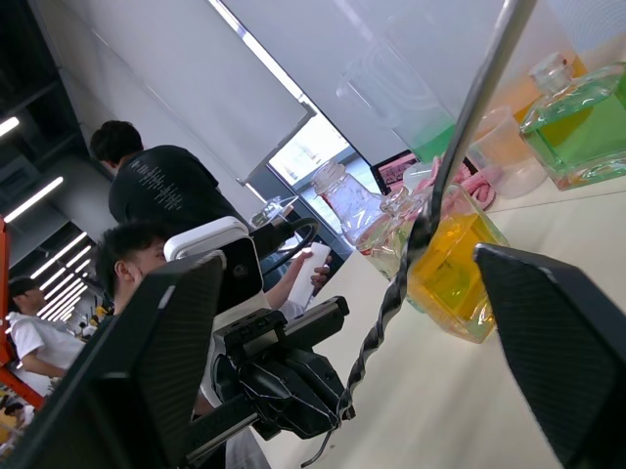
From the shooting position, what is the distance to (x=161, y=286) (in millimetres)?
71

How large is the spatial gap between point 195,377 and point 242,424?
5.27 inches

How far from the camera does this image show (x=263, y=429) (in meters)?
0.20

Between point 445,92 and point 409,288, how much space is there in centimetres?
32.4

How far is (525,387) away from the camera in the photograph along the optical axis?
83mm

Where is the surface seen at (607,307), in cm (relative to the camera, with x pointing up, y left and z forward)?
(-1.3, -5.0, 6.4)

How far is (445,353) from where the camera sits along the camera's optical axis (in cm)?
35.0

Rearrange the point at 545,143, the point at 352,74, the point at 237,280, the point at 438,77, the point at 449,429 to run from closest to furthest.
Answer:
the point at 237,280 → the point at 449,429 → the point at 545,143 → the point at 438,77 → the point at 352,74

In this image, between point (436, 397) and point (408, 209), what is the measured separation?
161mm

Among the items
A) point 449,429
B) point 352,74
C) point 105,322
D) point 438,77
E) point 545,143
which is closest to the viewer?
point 105,322

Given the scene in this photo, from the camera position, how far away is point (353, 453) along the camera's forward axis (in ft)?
1.10

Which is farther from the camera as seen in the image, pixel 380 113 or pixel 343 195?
pixel 380 113

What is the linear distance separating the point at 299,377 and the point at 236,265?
0.08 m

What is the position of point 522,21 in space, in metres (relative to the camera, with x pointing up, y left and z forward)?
(0.036, -0.036, 0.064)

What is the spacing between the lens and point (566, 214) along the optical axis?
37.4 centimetres

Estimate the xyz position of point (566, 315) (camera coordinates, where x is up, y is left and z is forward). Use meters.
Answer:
(-0.015, -0.045, 0.066)

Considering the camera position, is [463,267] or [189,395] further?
[463,267]

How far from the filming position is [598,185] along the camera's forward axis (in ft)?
1.21

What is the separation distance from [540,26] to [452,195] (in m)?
0.30

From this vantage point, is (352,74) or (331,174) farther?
(352,74)

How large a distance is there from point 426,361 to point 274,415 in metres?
0.23

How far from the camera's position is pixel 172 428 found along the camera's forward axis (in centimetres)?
6.8

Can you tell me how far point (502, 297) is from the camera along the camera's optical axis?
91mm
